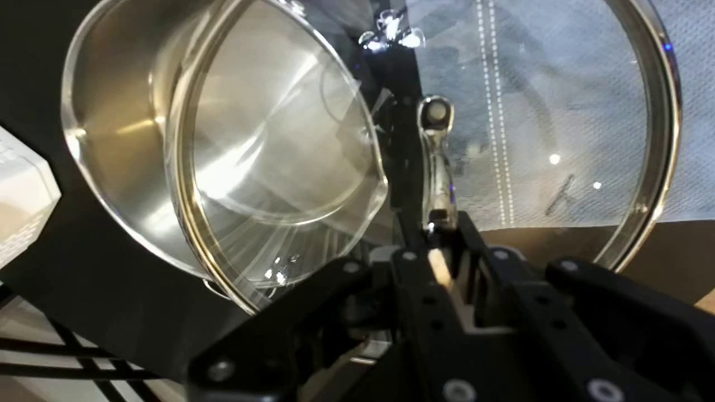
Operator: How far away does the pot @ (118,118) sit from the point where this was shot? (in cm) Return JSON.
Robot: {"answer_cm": 36.3}
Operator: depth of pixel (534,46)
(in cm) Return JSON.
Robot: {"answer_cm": 33.3}
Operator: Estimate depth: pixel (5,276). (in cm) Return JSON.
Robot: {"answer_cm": 61.0}
